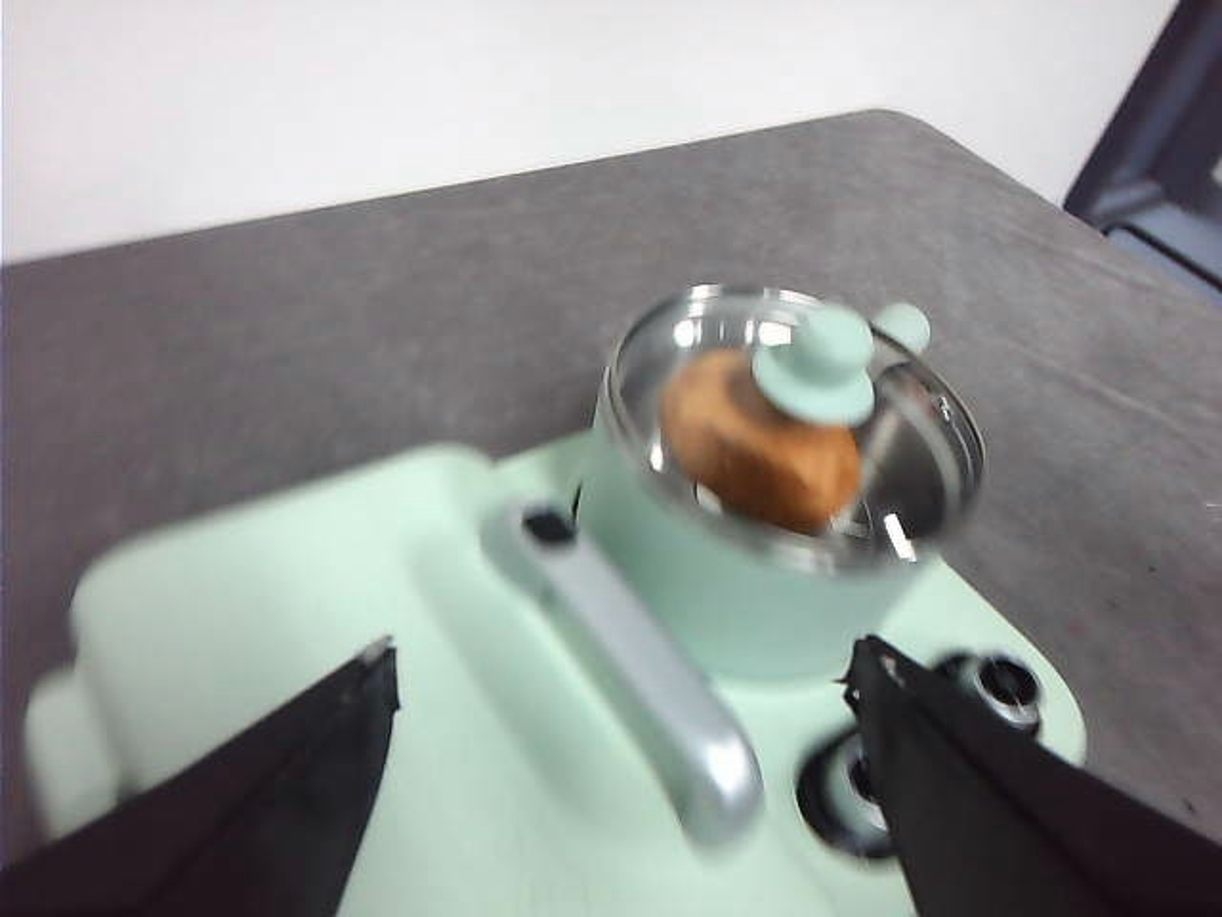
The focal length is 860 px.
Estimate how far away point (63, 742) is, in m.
0.27
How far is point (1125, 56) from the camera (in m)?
1.23
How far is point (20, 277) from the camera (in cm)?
52.1
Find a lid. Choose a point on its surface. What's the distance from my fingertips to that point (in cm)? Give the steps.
Where the fingertips would meet: at (632, 667), depth ~ 12.3 cm
Lid: at (745, 362), depth ~ 36.4 cm
Ahead = object depth - fingertip depth = 36.4 - 12.3 = 24.1 cm
Right of the fingertips ~ 5.0 cm
Down from the fingertips ~ -7.1 cm
Distance = sqrt(ahead**2 + right**2 + down**2) = sqrt(24.1**2 + 5.0**2 + (-7.1)**2) = 25.6 cm
